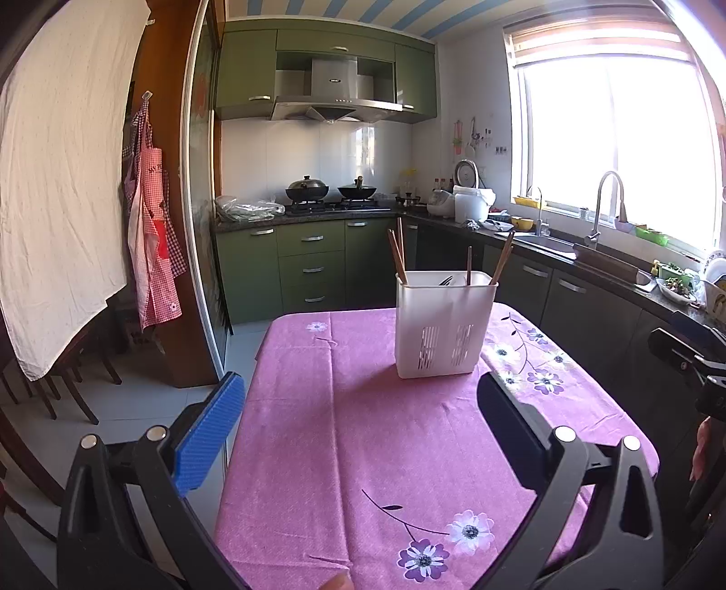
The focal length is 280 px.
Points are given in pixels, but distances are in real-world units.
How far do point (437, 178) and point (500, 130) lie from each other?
74.6cm

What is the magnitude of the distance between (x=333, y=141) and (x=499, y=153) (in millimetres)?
1356

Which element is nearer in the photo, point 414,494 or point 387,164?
point 414,494

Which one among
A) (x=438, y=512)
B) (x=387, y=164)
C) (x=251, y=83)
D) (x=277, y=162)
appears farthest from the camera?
(x=387, y=164)

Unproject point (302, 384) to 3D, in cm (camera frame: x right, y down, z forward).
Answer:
(-8.9, 13.5, 41.3)

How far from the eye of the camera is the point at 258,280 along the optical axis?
181.6 cm

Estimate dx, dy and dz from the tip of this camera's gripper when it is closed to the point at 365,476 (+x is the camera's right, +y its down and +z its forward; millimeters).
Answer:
(6, 164, 134)

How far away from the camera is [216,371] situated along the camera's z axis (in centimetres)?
130.9

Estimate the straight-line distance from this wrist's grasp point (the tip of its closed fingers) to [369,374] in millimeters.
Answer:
319

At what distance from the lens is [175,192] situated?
95.3 cm

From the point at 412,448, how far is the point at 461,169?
191.6cm

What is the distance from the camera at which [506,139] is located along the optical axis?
1486 mm

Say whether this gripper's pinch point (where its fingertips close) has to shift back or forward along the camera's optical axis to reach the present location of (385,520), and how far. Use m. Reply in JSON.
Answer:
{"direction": "forward", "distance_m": 0.081}

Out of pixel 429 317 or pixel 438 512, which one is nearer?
pixel 438 512

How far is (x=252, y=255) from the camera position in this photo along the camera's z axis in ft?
5.682

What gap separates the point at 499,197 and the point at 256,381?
6.211 ft

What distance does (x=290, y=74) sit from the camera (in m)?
1.722

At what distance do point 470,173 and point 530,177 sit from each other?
43.1 cm

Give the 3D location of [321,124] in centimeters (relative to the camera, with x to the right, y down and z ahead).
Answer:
(-32.6, -146.7, 202.8)

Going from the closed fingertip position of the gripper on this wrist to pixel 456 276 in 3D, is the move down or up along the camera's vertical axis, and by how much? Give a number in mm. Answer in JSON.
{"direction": "up", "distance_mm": 67}

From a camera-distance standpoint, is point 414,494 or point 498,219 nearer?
point 414,494

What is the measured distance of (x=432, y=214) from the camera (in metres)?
1.777

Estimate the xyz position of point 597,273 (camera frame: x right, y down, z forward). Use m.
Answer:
(0.818, -0.083, 0.697)

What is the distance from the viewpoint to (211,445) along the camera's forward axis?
7.9 centimetres

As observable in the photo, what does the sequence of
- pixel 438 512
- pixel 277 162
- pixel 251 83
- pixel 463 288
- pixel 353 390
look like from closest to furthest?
pixel 438 512 < pixel 463 288 < pixel 353 390 < pixel 251 83 < pixel 277 162

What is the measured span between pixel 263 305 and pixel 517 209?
1.868m

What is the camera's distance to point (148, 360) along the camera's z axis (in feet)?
4.916
